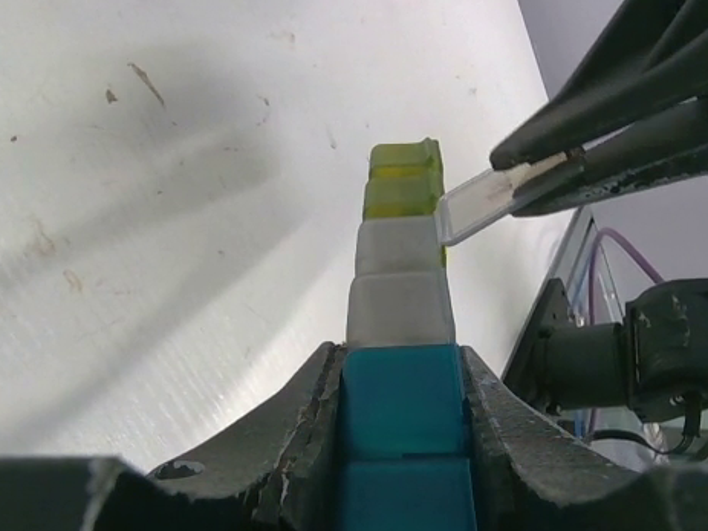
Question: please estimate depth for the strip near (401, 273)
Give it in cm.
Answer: ~14.1 centimetres

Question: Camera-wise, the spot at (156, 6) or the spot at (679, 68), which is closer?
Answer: The spot at (679, 68)

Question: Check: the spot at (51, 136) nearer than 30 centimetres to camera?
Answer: Yes

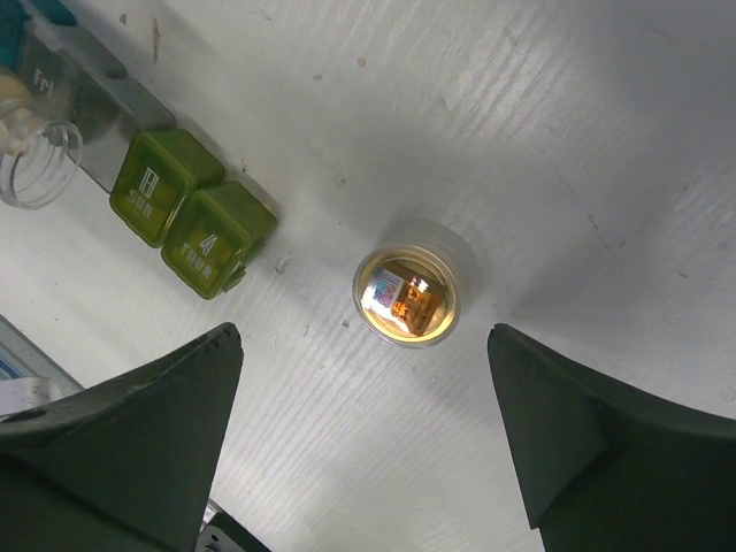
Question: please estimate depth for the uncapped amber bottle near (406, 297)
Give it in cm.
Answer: ~15.3 centimetres

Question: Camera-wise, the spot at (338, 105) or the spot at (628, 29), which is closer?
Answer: The spot at (628, 29)

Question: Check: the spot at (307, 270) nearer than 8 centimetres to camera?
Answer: No

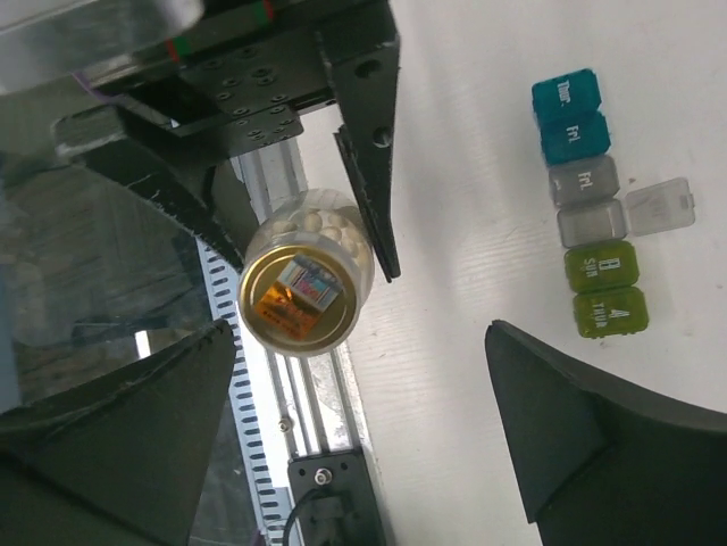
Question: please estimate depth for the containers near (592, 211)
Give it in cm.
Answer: ~28.6 centimetres

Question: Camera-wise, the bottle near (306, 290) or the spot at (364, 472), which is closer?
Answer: The bottle near (306, 290)

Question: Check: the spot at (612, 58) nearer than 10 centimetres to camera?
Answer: No

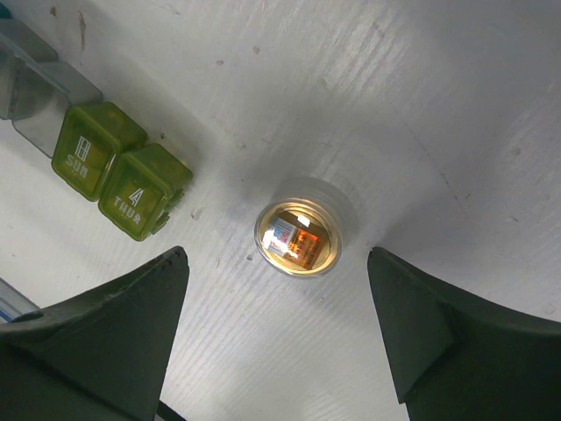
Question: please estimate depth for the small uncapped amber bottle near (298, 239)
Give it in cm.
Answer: ~14.4 centimetres

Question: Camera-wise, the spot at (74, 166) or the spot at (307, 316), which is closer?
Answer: The spot at (74, 166)

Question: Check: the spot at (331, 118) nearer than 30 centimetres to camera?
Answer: Yes

